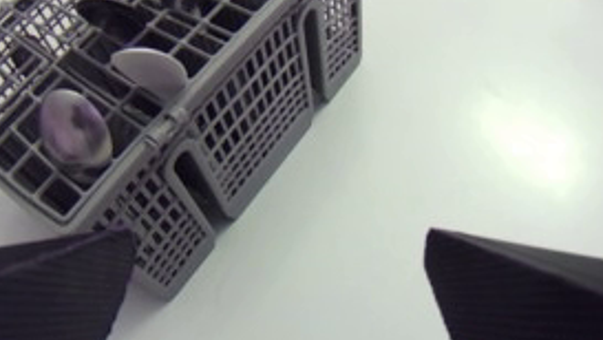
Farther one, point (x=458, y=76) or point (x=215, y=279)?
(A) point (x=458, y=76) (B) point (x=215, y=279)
A
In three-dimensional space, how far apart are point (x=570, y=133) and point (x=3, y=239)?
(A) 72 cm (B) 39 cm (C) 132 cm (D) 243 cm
B
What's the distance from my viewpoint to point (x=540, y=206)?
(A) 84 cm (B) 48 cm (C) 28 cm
C
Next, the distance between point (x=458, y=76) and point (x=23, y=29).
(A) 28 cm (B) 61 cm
A
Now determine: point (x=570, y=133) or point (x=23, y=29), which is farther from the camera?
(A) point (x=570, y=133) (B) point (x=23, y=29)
A
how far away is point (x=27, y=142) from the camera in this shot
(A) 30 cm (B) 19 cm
B
